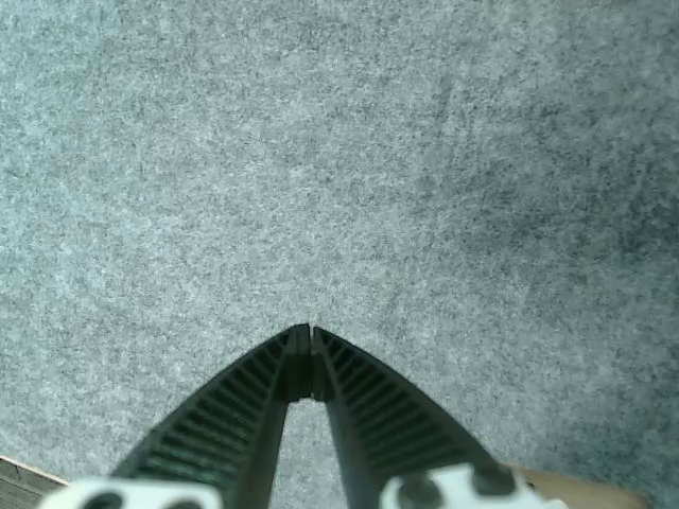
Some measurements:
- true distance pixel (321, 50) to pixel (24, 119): 16.3 centimetres
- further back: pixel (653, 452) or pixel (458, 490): pixel (653, 452)
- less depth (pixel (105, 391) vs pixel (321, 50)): pixel (321, 50)
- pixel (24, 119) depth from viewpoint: 25.3 centimetres
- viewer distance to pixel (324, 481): 23.6 centimetres
